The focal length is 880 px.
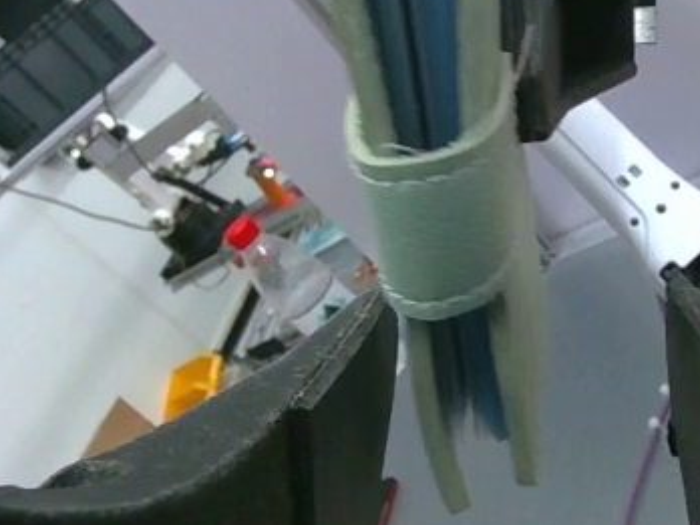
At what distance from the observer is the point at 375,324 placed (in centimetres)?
12.8

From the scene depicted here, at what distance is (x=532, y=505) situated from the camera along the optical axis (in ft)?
2.206

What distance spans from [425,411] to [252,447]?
43 mm

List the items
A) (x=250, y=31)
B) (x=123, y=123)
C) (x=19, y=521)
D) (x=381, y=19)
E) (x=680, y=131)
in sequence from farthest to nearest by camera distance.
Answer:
1. (x=123, y=123)
2. (x=250, y=31)
3. (x=680, y=131)
4. (x=381, y=19)
5. (x=19, y=521)

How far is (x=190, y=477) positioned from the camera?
0.075 m

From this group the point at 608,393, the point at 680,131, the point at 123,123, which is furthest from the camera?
the point at 123,123

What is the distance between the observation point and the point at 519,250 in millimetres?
111

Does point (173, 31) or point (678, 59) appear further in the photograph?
point (173, 31)

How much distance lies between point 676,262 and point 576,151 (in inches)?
3.84

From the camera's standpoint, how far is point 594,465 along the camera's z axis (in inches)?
25.67

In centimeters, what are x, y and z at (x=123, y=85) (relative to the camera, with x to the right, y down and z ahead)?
(-28.9, -23.5, 122.6)

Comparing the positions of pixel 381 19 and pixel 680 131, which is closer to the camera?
pixel 381 19

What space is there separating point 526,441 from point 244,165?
5.306ft

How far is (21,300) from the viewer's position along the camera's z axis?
3032 millimetres

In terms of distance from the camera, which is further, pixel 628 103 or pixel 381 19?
pixel 628 103

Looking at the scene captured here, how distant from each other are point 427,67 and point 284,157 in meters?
1.046

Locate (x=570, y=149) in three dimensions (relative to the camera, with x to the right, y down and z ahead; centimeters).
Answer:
(14.2, -7.2, 54.7)

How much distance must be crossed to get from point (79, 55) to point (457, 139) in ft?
12.200

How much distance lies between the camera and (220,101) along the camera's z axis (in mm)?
1098

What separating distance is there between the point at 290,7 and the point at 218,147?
793 millimetres

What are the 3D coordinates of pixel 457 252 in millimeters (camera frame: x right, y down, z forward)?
(13, -1, 106)

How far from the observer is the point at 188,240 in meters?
1.755

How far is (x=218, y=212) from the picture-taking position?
1741mm
